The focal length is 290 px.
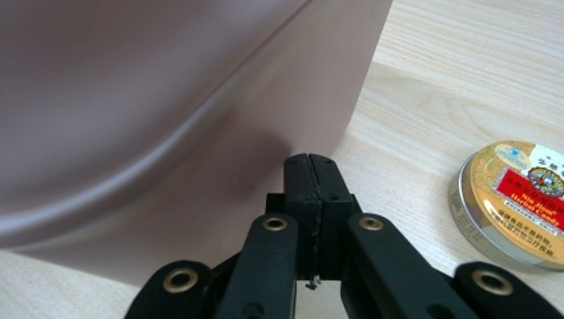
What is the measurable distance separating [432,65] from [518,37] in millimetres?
97

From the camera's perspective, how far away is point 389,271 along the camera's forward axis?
0.181 feet

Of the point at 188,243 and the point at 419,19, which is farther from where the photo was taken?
the point at 419,19

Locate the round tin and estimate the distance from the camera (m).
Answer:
(516,202), 0.144 m

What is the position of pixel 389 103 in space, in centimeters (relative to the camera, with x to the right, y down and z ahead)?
(7.9, -4.1, 21.2)

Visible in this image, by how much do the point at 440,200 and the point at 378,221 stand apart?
12.1cm

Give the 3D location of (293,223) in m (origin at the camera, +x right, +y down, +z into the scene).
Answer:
(0.003, 0.016, 0.071)

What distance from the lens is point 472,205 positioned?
14.8cm

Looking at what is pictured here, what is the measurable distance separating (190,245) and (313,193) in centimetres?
4.2

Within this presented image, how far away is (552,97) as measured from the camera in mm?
218

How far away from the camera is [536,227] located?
0.137 metres

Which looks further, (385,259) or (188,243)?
(188,243)

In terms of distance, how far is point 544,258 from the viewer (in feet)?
0.426

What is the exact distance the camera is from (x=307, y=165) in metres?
0.104

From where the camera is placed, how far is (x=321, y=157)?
0.115 meters

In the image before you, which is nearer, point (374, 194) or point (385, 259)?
point (385, 259)

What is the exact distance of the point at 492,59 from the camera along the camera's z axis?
241 mm

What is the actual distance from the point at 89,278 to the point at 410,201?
177 millimetres
